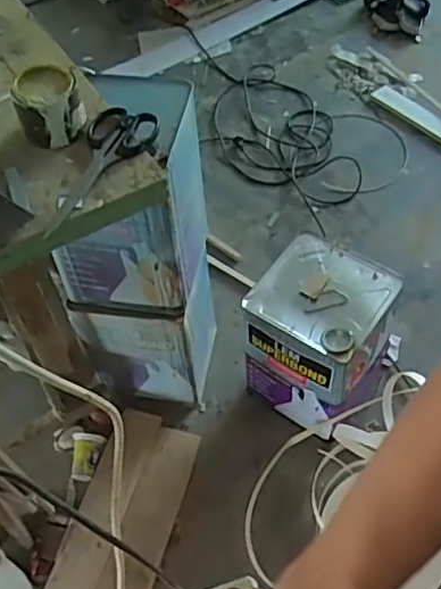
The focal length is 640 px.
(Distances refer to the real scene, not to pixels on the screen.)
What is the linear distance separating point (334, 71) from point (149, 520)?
1.586 metres

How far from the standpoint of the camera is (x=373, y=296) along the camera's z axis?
1.210m

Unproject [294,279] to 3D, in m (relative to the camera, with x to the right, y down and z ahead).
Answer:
(0.146, -0.030, 1.243)

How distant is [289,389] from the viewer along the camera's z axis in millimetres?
1308

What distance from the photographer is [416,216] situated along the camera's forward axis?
175.5cm

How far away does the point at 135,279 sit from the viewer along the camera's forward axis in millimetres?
1126

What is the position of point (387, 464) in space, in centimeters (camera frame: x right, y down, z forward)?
(10.3, 10.5, 39.6)

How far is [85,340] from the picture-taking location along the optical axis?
1.306 metres

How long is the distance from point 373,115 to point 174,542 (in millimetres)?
1413

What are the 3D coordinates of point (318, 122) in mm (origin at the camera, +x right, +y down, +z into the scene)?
(315, -552, 2020)

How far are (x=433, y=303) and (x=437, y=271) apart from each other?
3.90 inches

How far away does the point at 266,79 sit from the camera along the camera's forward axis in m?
2.156

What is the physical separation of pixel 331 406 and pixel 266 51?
1.466 meters

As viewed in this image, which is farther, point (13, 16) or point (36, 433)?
point (36, 433)

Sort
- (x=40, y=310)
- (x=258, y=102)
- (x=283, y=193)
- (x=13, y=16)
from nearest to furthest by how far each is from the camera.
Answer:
1. (x=13, y=16)
2. (x=40, y=310)
3. (x=283, y=193)
4. (x=258, y=102)

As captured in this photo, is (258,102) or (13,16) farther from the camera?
(258,102)

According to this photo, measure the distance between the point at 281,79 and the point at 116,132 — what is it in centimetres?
155.6

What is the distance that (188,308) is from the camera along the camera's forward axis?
1200mm

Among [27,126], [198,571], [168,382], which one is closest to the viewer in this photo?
[27,126]

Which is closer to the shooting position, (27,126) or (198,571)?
(27,126)

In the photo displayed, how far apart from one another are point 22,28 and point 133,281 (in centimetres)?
44.7

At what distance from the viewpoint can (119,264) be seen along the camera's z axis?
110.1cm

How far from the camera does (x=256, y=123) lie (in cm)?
200.2
